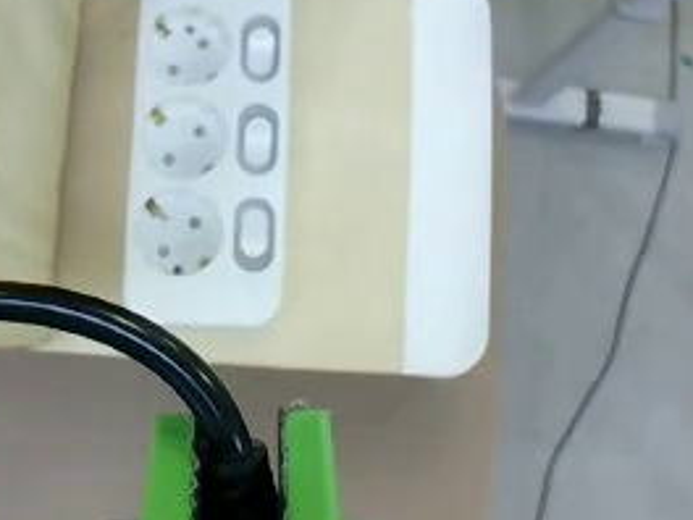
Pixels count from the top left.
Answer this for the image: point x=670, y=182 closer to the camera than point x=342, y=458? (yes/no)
No.

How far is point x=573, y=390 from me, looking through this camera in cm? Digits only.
144.8

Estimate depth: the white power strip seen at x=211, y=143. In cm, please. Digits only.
40.7

